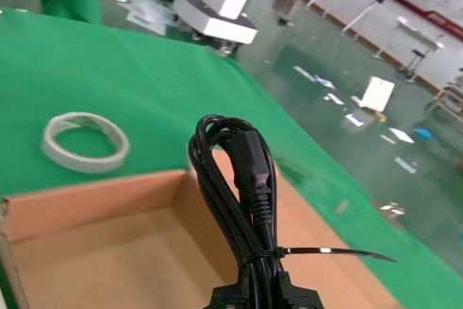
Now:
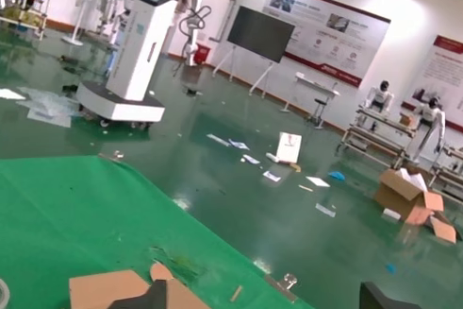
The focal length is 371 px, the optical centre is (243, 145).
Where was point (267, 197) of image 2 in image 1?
[346, 139]
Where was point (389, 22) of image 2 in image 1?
out of view
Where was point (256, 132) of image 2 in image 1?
[344, 74]
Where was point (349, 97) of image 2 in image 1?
[452, 53]
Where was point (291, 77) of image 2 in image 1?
[392, 21]
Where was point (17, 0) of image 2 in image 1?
out of view
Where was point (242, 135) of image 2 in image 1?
[328, 74]
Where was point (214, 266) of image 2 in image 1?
[319, 176]
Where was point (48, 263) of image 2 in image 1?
[162, 129]
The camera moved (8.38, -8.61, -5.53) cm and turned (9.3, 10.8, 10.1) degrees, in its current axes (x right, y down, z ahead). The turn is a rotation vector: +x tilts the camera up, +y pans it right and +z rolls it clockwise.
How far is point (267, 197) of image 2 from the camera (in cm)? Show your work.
Same point in image 1: (346, 139)
Lens distortion: small
With the camera's turn undone = (346, 139) rotated by (-9.3, -10.8, -10.1) degrees = (277, 187)
Parallax in x = 277 − 267 = 10 px
Pixels from centre = 277 − 243 = 34 px
Depth = (focal length × move right − pixels from centre × move ahead) / parallax = (371 × 8.38 − 34 × (-5.53)) / 10 = (3108.98 − (-188.02)) / 10 = 3297 / 10 = 329.7 cm
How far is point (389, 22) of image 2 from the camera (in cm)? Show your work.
Same point in image 1: out of view, so can't triangulate
Depth by eye ≈ 768.1 cm
